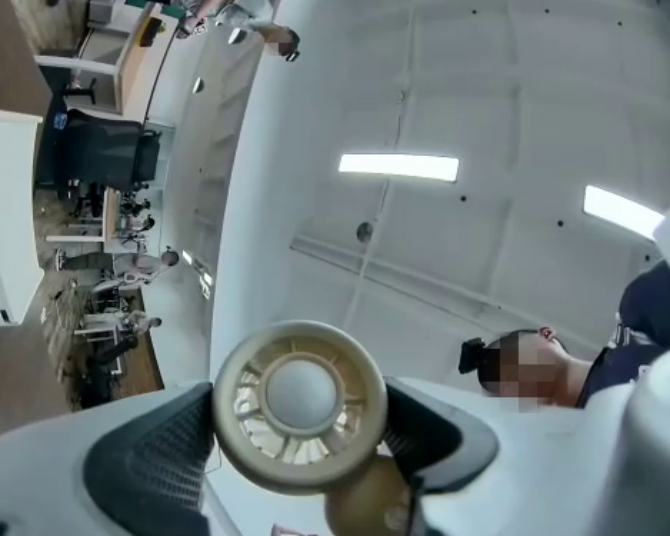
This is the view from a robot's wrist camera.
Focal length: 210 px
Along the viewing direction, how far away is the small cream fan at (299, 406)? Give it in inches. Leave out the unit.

3.4

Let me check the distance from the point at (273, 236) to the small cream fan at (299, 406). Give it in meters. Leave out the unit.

3.362

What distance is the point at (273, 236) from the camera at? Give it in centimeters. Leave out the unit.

326.7

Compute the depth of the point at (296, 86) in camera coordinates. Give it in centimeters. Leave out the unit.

272.0

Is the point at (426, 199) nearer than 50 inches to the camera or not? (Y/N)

N.

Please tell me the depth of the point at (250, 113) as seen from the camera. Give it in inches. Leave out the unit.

93.9

